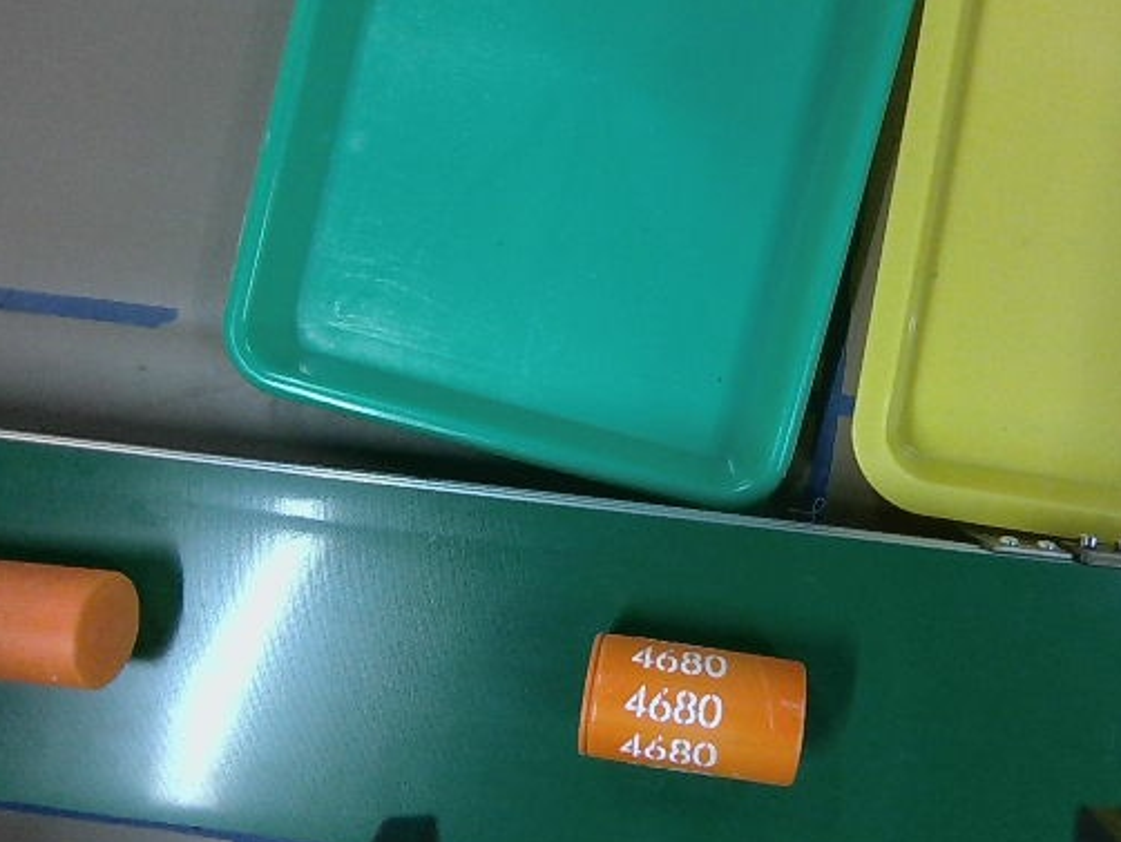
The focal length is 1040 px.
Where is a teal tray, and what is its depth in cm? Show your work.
Position in the image: (566, 157)
Opposite edges: (281, 78), (852, 225)
Apparent size = √((852 - 281)² + (225 - 78)²) = 590 px
True size ≈ 25.0 cm
Distance = focal length · true size / apparent size = 1040 · 25.0 / 590 = 44.1 cm
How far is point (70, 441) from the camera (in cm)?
41.3
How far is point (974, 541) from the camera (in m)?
0.430
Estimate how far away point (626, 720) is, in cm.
38.1
